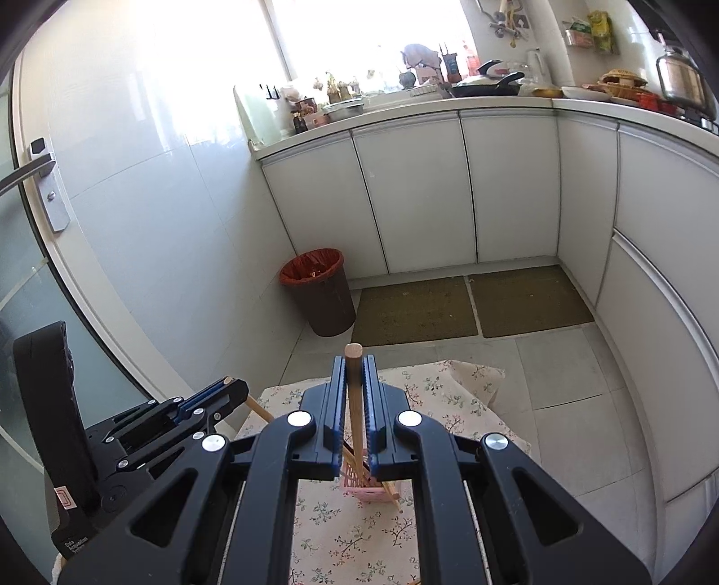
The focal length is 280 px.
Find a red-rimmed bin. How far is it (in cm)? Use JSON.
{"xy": [315, 279], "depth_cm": 97.7}
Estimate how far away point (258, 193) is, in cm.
101.0
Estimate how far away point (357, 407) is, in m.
0.13
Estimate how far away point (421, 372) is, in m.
0.56
